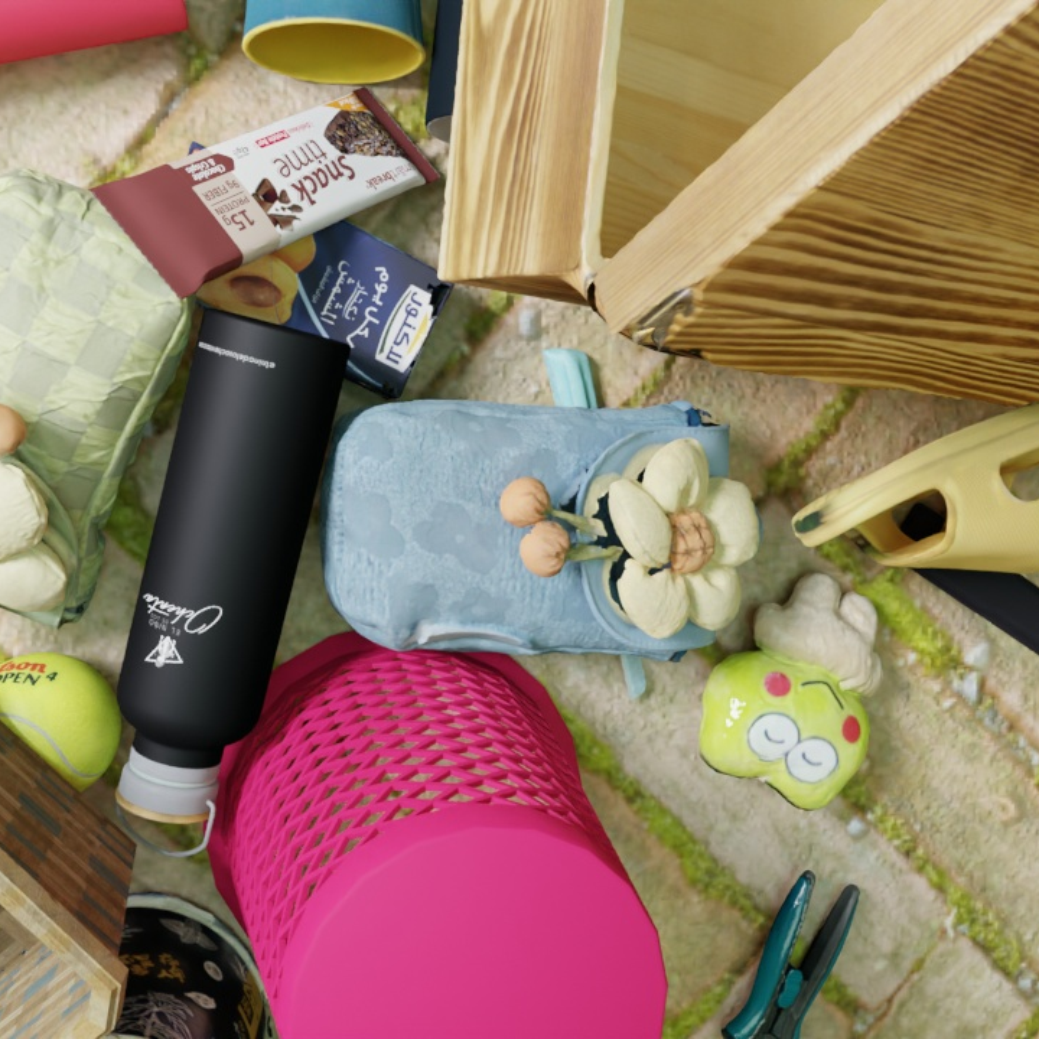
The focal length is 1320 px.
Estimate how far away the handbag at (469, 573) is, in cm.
58.1
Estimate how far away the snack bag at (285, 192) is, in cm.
55.9
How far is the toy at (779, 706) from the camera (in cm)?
66.6
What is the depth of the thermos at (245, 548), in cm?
55.7
